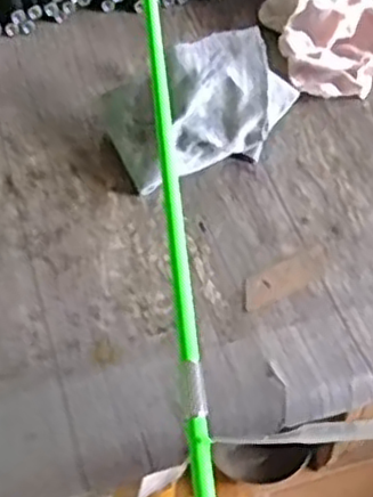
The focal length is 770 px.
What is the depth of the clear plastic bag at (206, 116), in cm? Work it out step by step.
Opposite edges: (107, 138), (289, 83)
True size ≈ 9.3 cm
Size in the image = √((289 − 107)² + (138 − 83)²) = 190 px
Depth = focal length × true size / size in the image = 770 × 9.3 / 190 = 37.7 cm
